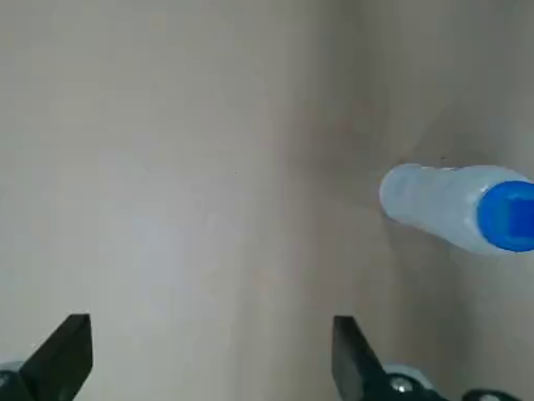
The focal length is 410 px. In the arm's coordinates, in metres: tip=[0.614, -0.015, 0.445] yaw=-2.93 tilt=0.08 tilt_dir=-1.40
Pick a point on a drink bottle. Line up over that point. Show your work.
Drink bottle: at (460, 209)
Spot straight below the gripper: (234, 210)
Offset right in the picture ~ 0.219 m
Offset up in the picture ~ 0.019 m
Picture right, in the arm's axes = (cos(yaw), sin(yaw)) = (cos(-2.93), sin(-2.93)) = (-0.978, -0.210)
Picture up, in the arm's axes = (-sin(yaw), cos(yaw)) = (0.210, -0.978)
Move = offset right * picture right + offset up * picture up = 0.219 * (-0.978, -0.210) + 0.019 * (0.210, -0.978) = (-0.210, -0.065) m
Goal = tip + move = (0.614, -0.015) + (-0.210, -0.065) = (0.404, -0.080) m
Length of the move = sqrt((-0.210)**2 + (-0.065)**2) = 0.220 m
Lined up to begin with (within 0.02 m)? 0.220 >= 0.02, so no
